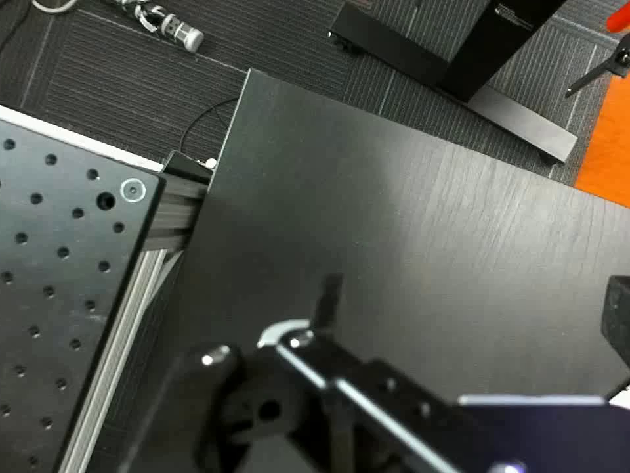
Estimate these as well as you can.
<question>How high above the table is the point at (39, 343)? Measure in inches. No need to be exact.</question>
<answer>4</answer>
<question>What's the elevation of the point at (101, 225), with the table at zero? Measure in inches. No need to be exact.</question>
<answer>3</answer>
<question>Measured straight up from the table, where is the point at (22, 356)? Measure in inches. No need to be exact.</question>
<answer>4</answer>
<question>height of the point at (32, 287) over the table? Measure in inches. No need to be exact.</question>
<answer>3</answer>
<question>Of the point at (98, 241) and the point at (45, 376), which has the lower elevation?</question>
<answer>point at (98, 241)</answer>
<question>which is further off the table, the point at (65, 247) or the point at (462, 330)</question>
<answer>point at (65, 247)</answer>
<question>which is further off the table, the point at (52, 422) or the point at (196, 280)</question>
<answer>point at (52, 422)</answer>
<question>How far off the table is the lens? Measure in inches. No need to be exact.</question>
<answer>16</answer>
